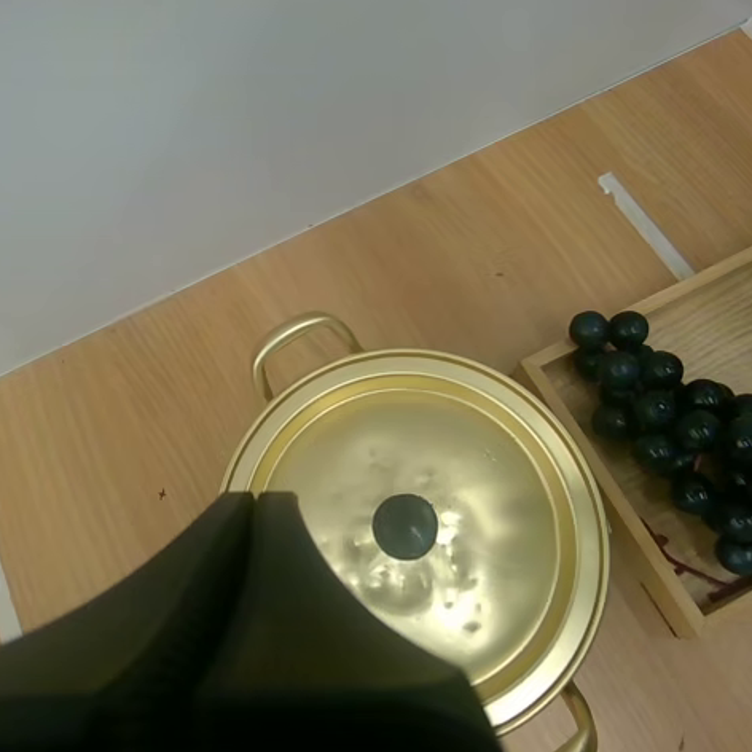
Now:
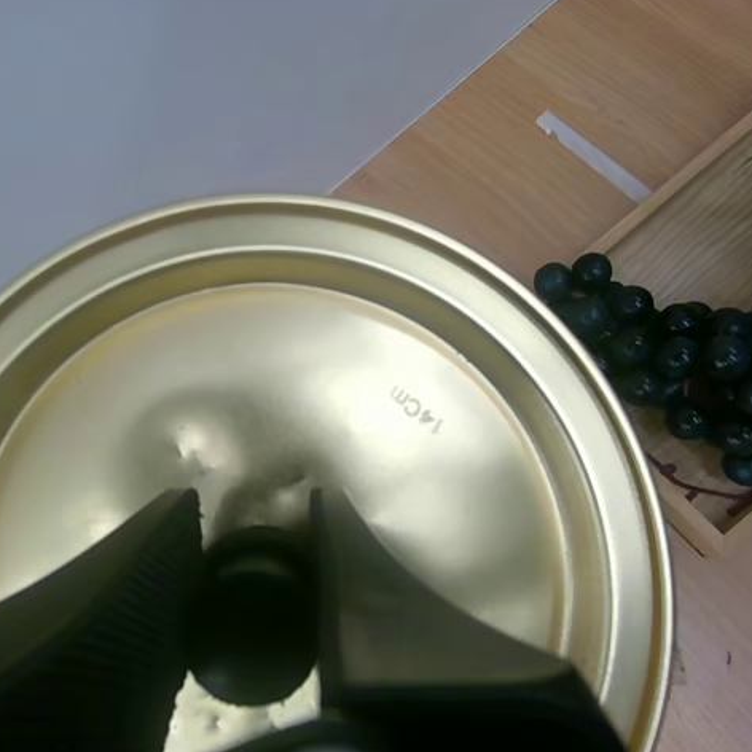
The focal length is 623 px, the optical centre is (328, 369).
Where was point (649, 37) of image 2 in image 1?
[719, 130]
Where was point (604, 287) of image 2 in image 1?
[637, 347]
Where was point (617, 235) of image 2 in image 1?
[655, 303]
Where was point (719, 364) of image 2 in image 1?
[740, 443]
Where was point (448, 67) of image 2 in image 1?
[526, 106]
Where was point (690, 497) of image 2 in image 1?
[678, 572]
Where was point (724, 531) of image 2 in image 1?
[705, 613]
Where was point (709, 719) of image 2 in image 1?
out of view
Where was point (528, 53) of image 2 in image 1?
[603, 115]
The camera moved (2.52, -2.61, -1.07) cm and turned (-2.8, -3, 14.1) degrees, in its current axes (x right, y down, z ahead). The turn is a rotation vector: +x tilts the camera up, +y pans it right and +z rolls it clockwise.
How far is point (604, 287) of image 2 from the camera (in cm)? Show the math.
In image 1: (637, 347)
Lens distortion: small
With the camera's turn undone = (637, 347) rotated by (2.8, 3, -14.1) degrees = (661, 234)
Parallax in x = 661 − 604 = 57 px
Pixels from centre = 661 − 328 = 333 px
Depth = (focal length × move right − pixels from centre × move ahead) ÷ parallax = (623 × 2.52 − 333 × (-1.07)) ÷ 57 = (1569.96 − (-356.31)) ÷ 57 = 1926.27 ÷ 57 = 33.8 cm
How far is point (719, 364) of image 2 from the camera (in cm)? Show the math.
In image 1: (740, 443)
Lens distortion: small
With the camera's turn undone = (740, 443) rotated by (2.8, 3, -14.1) degrees = (790, 305)
Parallax in x = 790 − 719 = 71 px
Pixels from centre = 790 − 328 = 462 px
Depth = (focal length × move right − pixels from centre × move ahead) ÷ parallax = (623 × 2.52 − 462 × (-1.07)) ÷ 71 = (1569.96 − (-494.34)) ÷ 71 = 2064.3 ÷ 71 = 29.1 cm
